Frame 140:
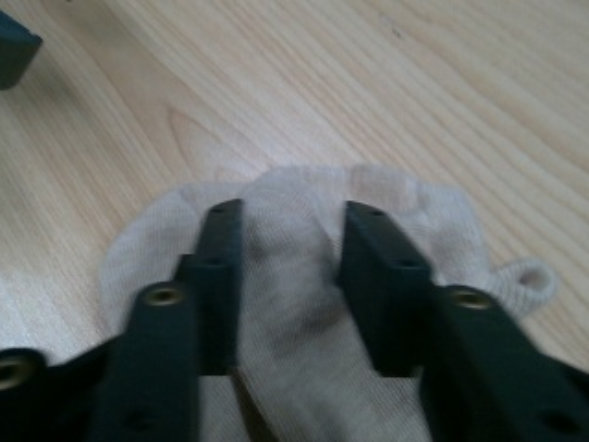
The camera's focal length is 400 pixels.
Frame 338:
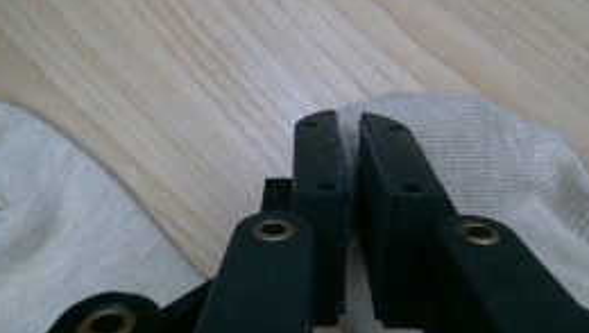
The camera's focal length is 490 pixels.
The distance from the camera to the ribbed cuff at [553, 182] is 0.12 metres.
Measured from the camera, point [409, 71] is 0.15 metres away.
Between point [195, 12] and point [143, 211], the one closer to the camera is point [143, 211].
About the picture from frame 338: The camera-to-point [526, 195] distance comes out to 0.12 metres.
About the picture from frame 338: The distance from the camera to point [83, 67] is 0.15 metres.
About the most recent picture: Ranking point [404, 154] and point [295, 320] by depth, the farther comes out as point [404, 154].
